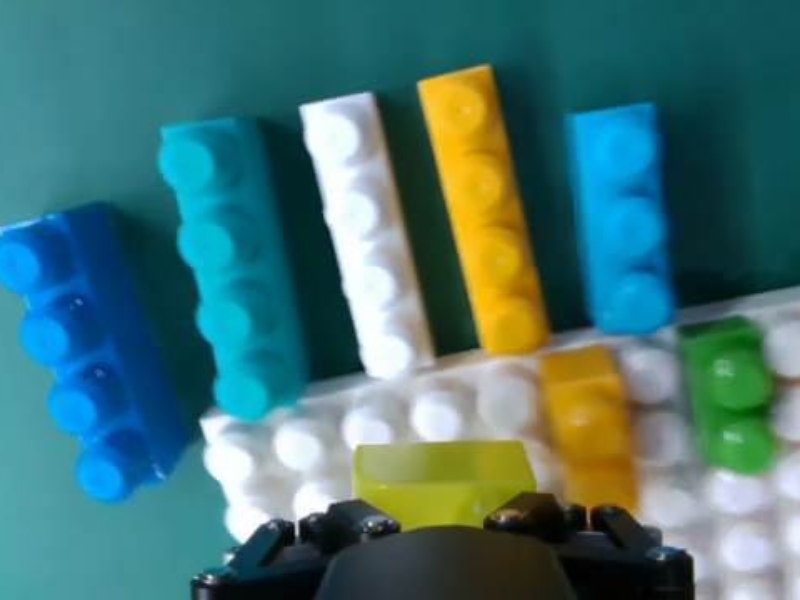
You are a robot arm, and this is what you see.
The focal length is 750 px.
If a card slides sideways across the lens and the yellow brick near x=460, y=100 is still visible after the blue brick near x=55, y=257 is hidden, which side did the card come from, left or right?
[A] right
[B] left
[B]
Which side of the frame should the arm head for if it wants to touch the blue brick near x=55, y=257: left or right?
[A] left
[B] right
[A]
